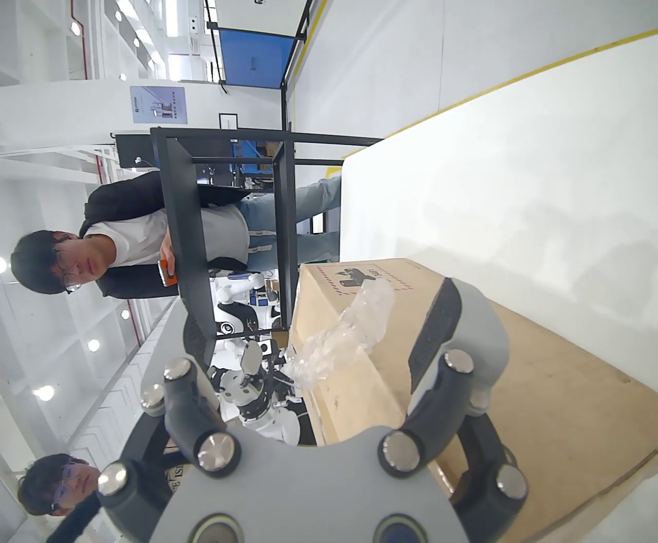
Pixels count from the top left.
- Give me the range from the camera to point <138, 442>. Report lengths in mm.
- 68 mm
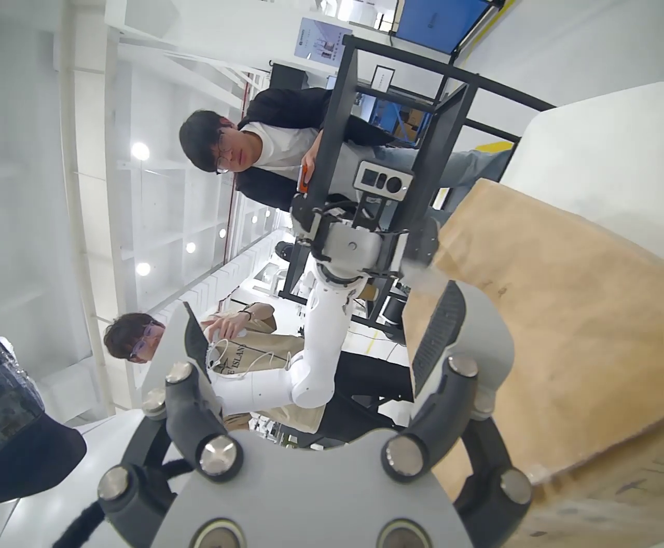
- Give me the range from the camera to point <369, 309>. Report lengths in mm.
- 910 mm
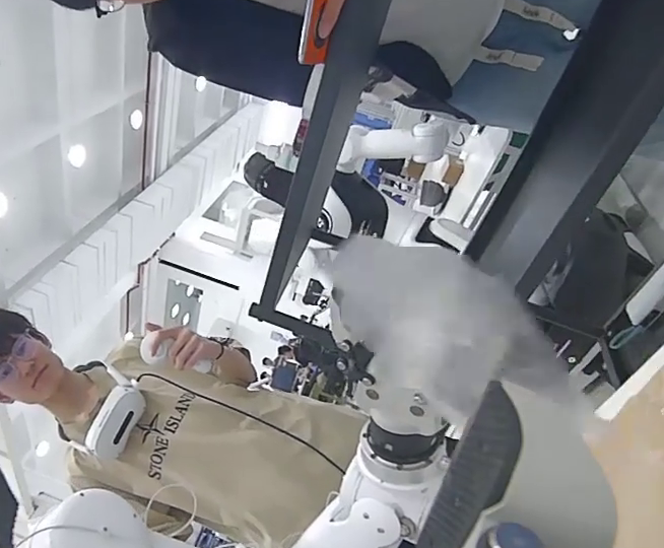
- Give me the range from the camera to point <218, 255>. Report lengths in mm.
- 5377 mm
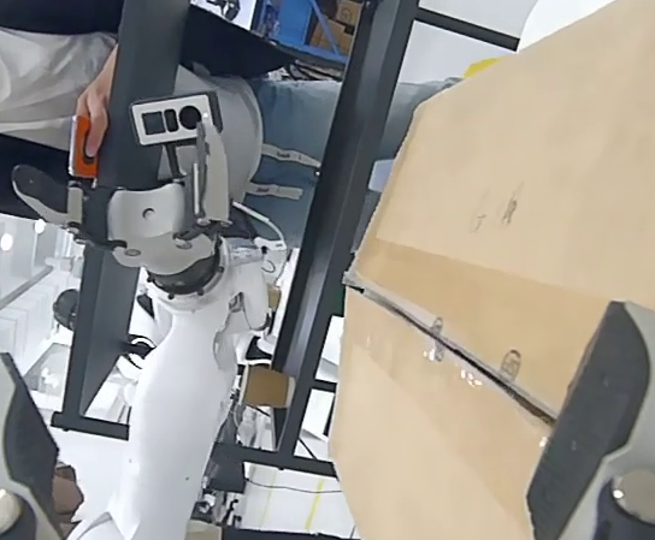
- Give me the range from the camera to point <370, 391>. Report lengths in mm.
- 292 mm
